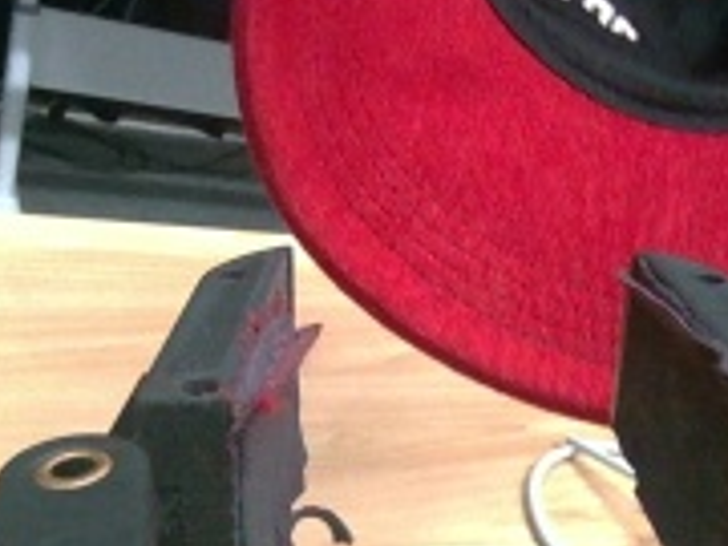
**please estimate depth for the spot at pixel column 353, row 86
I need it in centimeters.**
18.8 centimeters

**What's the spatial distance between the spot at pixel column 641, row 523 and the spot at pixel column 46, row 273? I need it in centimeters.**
30.3 centimeters

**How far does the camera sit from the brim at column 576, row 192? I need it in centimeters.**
20.3 centimeters

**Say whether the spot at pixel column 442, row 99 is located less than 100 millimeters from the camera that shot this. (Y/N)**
N

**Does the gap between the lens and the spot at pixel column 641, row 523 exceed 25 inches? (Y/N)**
N

